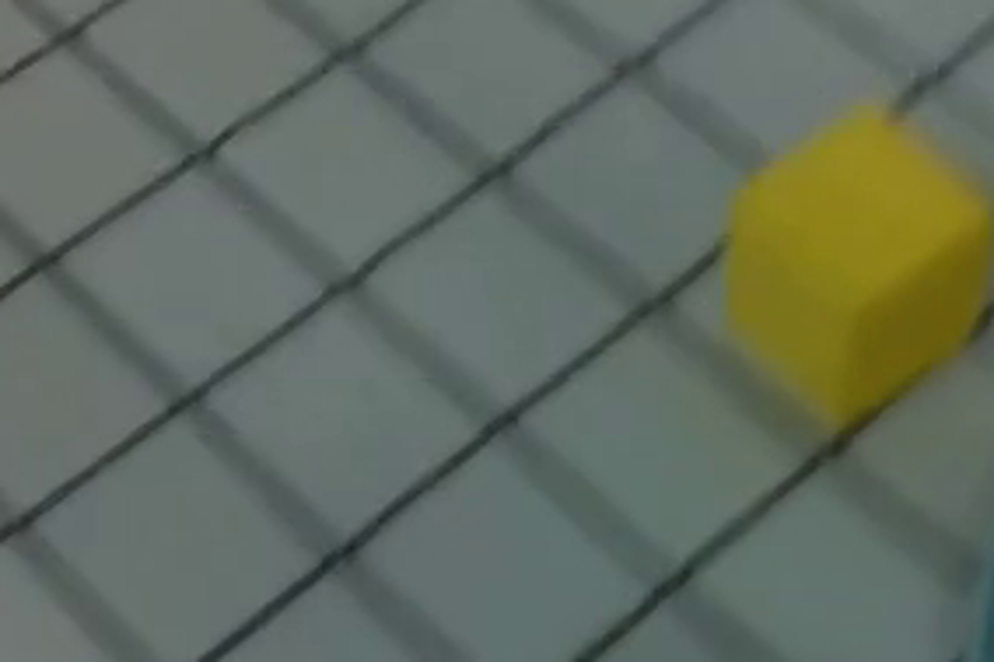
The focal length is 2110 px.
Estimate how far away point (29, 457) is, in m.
0.430
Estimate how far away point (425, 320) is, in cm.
44.3
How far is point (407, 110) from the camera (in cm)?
47.3
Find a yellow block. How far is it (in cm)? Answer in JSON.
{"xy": [855, 232], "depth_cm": 40.5}
